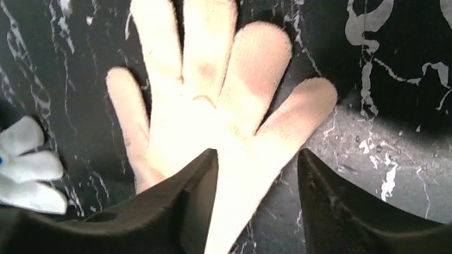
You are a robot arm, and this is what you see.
[INFO] the glove near x=214, y=90 distance (gripper tips) (inches): 2.4
